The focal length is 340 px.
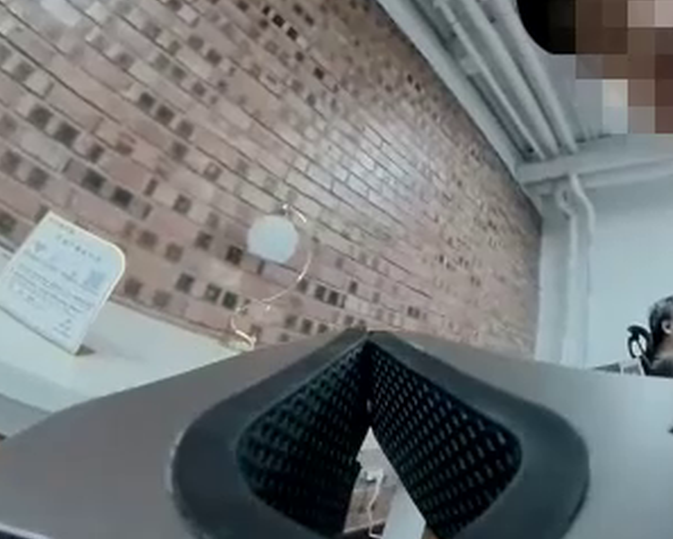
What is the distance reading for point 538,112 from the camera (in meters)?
1.84

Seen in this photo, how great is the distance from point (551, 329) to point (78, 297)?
10.098 ft

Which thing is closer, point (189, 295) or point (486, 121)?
point (189, 295)

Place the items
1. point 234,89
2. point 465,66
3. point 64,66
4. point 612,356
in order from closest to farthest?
point 64,66, point 234,89, point 465,66, point 612,356

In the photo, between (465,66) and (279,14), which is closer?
(279,14)

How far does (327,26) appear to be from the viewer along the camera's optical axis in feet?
3.59

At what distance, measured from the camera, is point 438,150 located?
5.393 ft

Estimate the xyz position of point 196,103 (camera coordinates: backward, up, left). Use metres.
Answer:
(-0.837, 0.436, 0.403)

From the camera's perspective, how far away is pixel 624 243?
7.397 feet

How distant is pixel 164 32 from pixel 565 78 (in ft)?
8.23

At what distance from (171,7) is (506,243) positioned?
234.9 cm

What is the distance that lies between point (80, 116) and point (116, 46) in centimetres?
21.0

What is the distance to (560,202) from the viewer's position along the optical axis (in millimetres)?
2501

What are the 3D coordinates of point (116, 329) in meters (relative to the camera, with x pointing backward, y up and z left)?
(-0.693, -0.149, 0.455)

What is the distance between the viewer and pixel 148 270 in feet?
2.72

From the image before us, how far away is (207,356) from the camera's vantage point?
2.701ft

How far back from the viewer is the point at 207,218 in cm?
90.7

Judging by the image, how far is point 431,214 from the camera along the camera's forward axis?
63.06 inches

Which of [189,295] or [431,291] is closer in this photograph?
[189,295]

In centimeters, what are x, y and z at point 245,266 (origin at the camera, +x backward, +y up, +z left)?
(-99.6, 0.4, 25.9)

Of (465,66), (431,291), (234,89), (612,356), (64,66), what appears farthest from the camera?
(612,356)

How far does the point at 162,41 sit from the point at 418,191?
119.5cm

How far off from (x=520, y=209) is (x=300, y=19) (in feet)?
7.24
